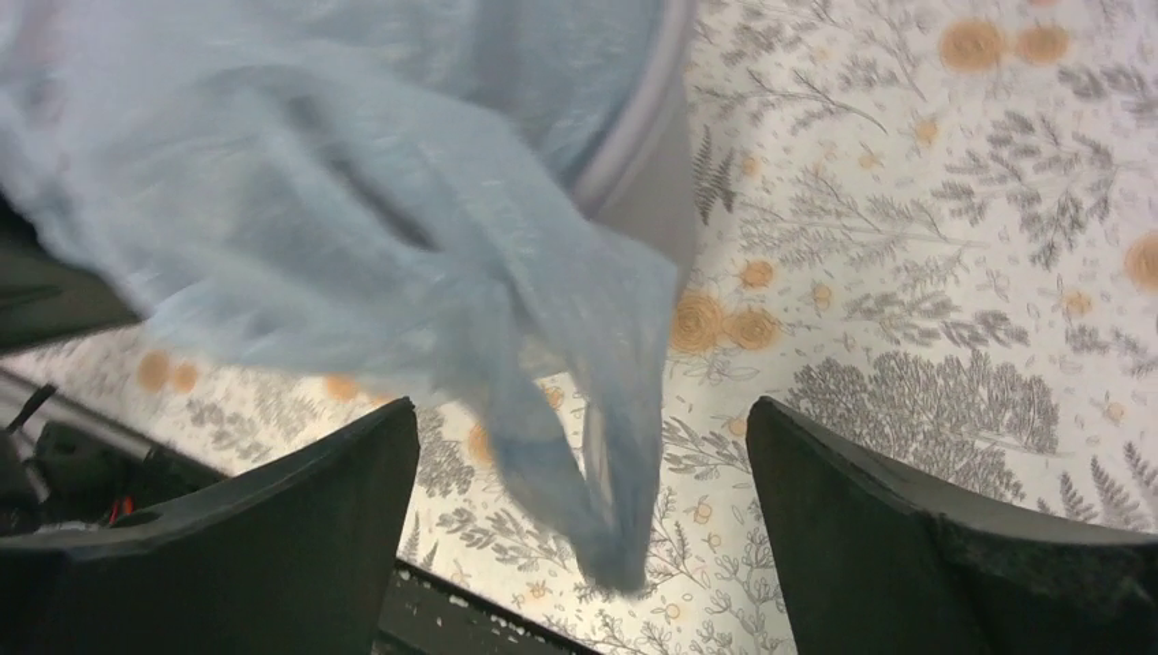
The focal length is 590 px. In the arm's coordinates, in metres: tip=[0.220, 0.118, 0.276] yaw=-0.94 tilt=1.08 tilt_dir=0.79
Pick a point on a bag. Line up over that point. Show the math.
Bag: pixel (324, 221)
Spot straight below the gripper: (700, 430)
Gap right in the image ≈ -0.058 m
Gap up in the image ≈ 0.045 m
Image right, in the arm's axes = (cos(yaw), sin(yaw)) = (cos(-0.94), sin(-0.94)) = (0.590, -0.808)
Image up, in the arm's axes = (-sin(yaw), cos(yaw)) = (0.808, 0.590)
Move = gap right · image right + gap up · image up = -0.058 · (0.590, -0.808) + 0.045 · (0.808, 0.590) = (0.002, 0.073) m
Target = tip + move = (0.220, 0.118) + (0.002, 0.073) = (0.222, 0.191) m
Distance to move = √(0.002² + 0.073²) = 0.073 m
Already lined up (within 0.02 m)? 0.073 ≥ 0.02, so no
